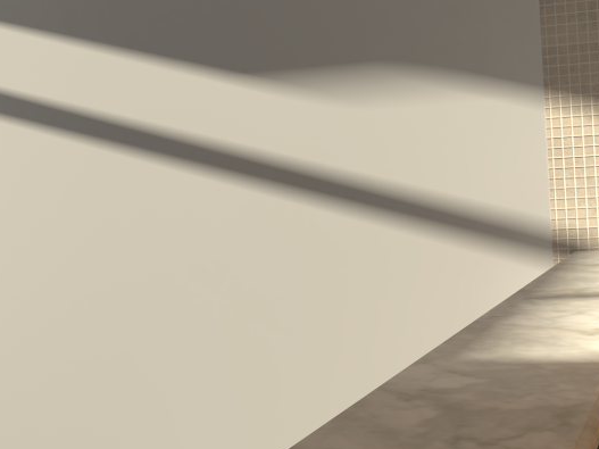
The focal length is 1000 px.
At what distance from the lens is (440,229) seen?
3396mm

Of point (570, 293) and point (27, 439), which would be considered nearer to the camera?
point (570, 293)

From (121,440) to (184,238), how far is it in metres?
0.84

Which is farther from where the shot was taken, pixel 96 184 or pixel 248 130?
pixel 96 184

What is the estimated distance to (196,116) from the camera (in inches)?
147

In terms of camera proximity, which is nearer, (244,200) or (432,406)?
(432,406)

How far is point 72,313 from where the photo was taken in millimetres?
4000

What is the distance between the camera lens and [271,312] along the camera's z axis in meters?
3.67

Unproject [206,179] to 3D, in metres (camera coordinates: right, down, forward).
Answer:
(-0.34, -0.17, 3.73)

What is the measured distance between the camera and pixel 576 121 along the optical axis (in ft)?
10.5

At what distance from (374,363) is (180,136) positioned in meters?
1.10

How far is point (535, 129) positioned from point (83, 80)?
175 cm

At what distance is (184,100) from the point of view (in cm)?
375

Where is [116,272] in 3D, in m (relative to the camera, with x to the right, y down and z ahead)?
(-0.69, 0.18, 3.91)

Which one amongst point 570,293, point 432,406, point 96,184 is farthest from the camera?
point 96,184

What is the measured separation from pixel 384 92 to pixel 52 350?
5.52ft

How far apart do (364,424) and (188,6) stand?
2800 millimetres

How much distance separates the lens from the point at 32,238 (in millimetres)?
4048

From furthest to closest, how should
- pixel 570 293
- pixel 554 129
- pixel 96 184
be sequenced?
pixel 96 184
pixel 554 129
pixel 570 293

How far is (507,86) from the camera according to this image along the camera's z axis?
3.27 metres

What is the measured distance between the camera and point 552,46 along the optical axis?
10.5 ft

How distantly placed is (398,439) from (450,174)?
236 cm

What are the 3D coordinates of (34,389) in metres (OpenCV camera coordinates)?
(-1.04, 0.65, 4.09)
